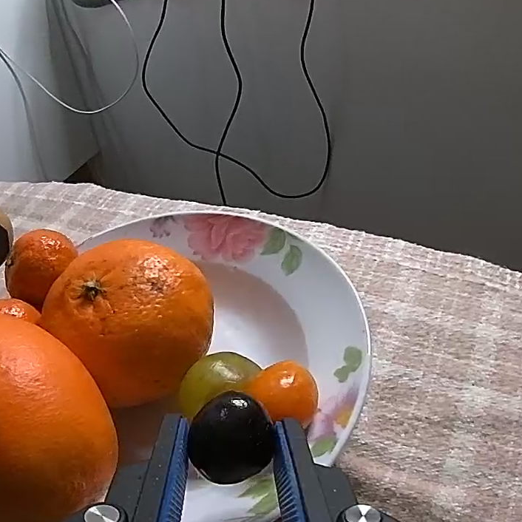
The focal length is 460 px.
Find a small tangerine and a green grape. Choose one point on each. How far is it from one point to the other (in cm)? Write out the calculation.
Small tangerine: at (286, 392), depth ~ 14.7 cm
Green grape: at (216, 377), depth ~ 16.6 cm
Gap across the image ~ 2.4 cm
Depth gap = 16.6 - 14.7 = 1.9 cm
Distance = sqrt(gap across the image**2 + depth gap**2) = sqrt(2.4**2 + 1.9**2) = 3.1 cm
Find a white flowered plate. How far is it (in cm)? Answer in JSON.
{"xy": [327, 299], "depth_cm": 19.1}
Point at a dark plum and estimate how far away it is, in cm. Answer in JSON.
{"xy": [231, 447], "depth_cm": 11.5}
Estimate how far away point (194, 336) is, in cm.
17.4
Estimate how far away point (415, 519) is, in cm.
14.7
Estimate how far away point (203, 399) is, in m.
0.164
